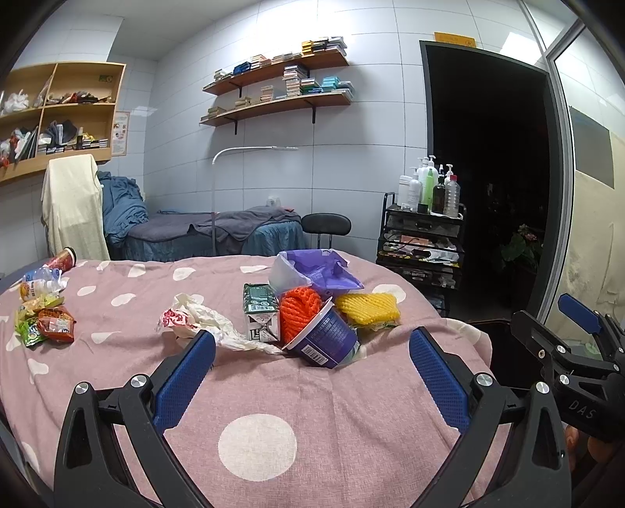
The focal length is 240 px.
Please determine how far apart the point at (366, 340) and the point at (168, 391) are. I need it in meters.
0.279 m
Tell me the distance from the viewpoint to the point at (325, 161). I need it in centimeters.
147.8 cm
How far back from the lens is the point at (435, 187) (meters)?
0.907 m
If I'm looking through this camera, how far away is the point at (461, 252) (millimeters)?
767 mm
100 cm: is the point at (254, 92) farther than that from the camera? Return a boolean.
true
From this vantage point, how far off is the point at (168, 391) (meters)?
0.065 m
